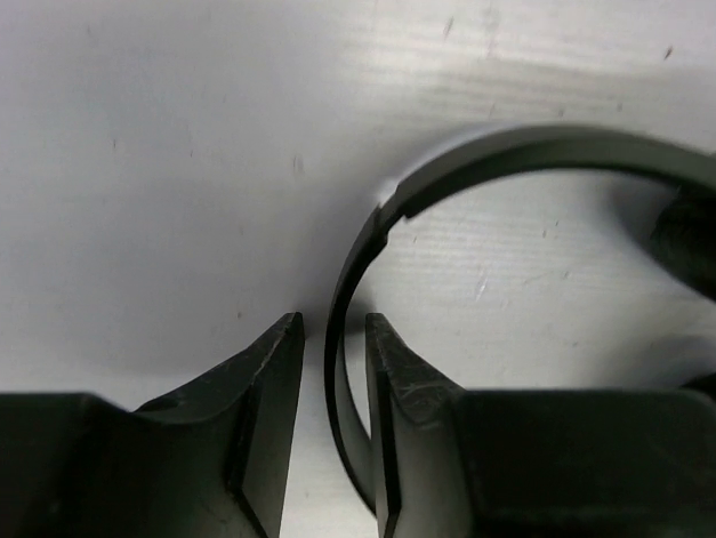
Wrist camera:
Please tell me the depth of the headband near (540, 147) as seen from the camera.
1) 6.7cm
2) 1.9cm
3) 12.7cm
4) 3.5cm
3) 12.7cm
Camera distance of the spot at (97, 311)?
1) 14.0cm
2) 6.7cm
1) 14.0cm
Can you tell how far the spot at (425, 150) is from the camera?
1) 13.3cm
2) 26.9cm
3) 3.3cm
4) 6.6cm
1) 13.3cm
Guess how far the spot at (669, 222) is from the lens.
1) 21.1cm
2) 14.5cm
2) 14.5cm
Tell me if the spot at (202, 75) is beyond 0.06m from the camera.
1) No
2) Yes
2) Yes
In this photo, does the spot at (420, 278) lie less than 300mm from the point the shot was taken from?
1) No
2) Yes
2) Yes
